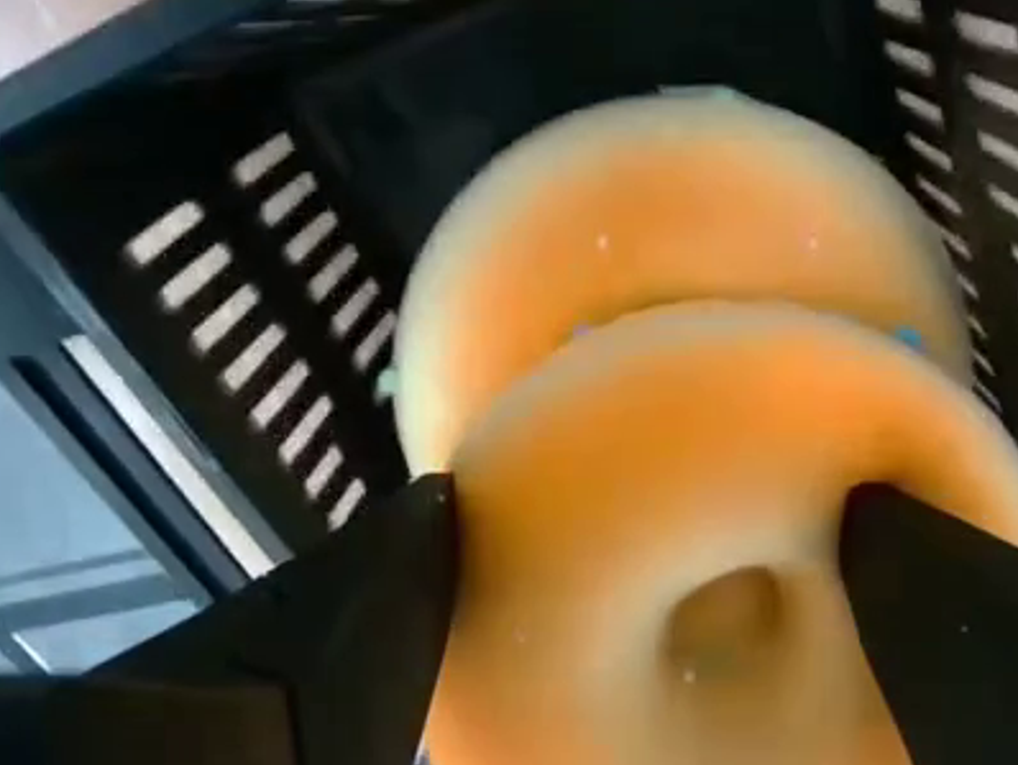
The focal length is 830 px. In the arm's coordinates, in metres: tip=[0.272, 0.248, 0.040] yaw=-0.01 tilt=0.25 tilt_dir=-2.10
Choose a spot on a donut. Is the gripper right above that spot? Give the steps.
Donut: pixel (656, 699)
Spot straight below the gripper: (653, 512)
Gap right in the image ~ 0.002 m
Gap up in the image ~ -0.015 m
Image right, in the arm's axes = (cos(yaw), sin(yaw)) = (cos(-0.01), sin(-0.01)) = (1.000, -0.010)
Image up, in the arm's axes = (-sin(yaw), cos(yaw)) = (0.010, 1.000)
Move = gap right * image right + gap up * image up = 0.002 * (1.000, -0.010) + (-0.015) * (0.010, 1.000) = (0.002, -0.015) m
Goal = tip + move = (0.272, 0.248) + (0.002, -0.015) = (0.274, 0.233) m
Distance to move = sqrt(0.002**2 + (-0.015)**2) = 0.015 m
Lined up (within 0.02 m)? 0.015 < 0.02, so yes
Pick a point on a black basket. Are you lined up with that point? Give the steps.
Black basket: pixel (218, 165)
Spot straight below the gripper: (653, 512)
Gap right in the image ~ -0.064 m
Gap up in the image ~ 0.036 m
Image right, in the arm's axes = (cos(yaw), sin(yaw)) = (cos(-0.01), sin(-0.01)) = (1.000, -0.010)
Image up, in the arm's axes = (-sin(yaw), cos(yaw)) = (0.010, 1.000)
Move = gap right * image right + gap up * image up = -0.064 * (1.000, -0.010) + 0.036 * (0.010, 1.000) = (-0.064, 0.037) m
Goal = tip + move = (0.272, 0.248) + (-0.064, 0.037) = (0.208, 0.285) m
Distance to move = sqrt((-0.064)**2 + 0.037**2) = 0.074 m
Lined up (within 0.02 m)? 0.074 >= 0.02, so no
